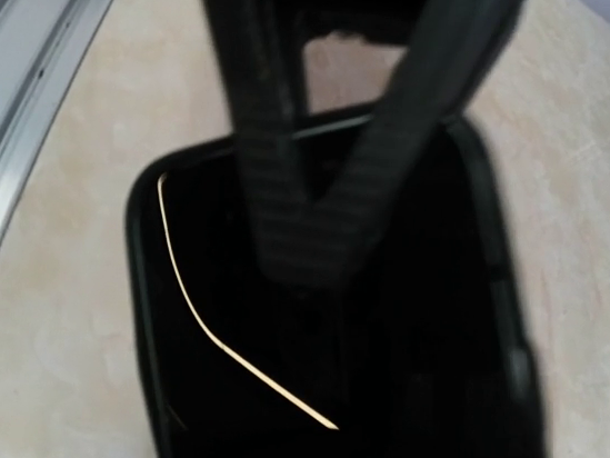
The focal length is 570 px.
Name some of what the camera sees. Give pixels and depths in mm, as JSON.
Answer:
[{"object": "phone", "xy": [336, 385], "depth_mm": 100}]

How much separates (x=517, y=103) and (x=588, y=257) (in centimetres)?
13.0

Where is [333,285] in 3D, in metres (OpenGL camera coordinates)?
(0.005, -0.010, -0.098)

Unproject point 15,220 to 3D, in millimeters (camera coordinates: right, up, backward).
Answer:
(-111, 3, -202)

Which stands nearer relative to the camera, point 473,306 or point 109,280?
point 473,306

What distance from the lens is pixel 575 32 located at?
554 millimetres

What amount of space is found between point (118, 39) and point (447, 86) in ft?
0.71

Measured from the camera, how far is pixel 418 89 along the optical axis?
0.298 feet

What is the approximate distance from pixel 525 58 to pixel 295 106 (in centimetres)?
42.2

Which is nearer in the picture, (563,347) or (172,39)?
(172,39)

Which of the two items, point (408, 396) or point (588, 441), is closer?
point (408, 396)

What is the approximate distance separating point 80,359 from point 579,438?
0.923 feet

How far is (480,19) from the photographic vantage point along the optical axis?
0.09m

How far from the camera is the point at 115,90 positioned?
248mm

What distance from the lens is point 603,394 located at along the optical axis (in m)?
0.34

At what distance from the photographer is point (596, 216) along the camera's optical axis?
41.6 centimetres

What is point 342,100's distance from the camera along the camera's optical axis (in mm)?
320

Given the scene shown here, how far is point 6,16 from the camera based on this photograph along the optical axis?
9.17 inches
